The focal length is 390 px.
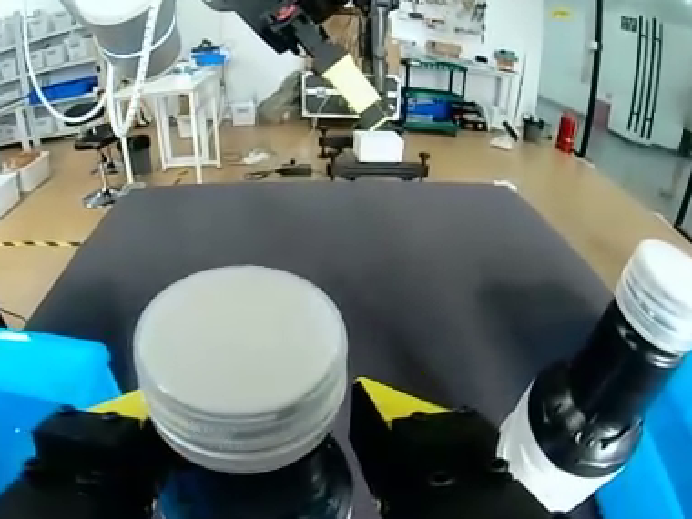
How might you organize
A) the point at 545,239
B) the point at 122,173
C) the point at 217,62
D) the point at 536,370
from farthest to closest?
the point at 217,62
the point at 122,173
the point at 545,239
the point at 536,370

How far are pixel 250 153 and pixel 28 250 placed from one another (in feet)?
5.983

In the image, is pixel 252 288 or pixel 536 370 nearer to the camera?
pixel 252 288

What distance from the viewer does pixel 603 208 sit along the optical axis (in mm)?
2540

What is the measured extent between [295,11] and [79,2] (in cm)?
24.7

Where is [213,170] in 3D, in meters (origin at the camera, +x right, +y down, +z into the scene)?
(-0.940, -0.647, 2.612)

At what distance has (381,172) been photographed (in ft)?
7.829

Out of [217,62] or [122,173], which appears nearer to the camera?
[122,173]

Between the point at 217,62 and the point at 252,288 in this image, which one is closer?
the point at 252,288

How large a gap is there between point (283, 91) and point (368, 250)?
3672 mm

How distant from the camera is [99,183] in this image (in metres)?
2.308

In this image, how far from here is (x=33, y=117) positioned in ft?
9.987

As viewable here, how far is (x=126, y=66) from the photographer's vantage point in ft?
1.188

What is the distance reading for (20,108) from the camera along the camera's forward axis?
2281 mm

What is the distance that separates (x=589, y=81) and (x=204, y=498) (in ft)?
15.301

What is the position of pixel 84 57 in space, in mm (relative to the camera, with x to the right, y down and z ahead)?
(-2765, -2243, 3063)

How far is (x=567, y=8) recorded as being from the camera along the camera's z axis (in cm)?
320.3

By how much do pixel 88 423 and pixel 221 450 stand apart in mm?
35

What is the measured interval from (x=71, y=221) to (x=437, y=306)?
89.55 inches

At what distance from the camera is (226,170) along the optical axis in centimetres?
262.1

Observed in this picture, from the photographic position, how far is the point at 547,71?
3907 mm

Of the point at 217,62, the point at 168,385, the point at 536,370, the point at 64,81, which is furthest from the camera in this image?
the point at 64,81

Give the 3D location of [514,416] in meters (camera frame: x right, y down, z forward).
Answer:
(0.078, 0.070, 0.152)
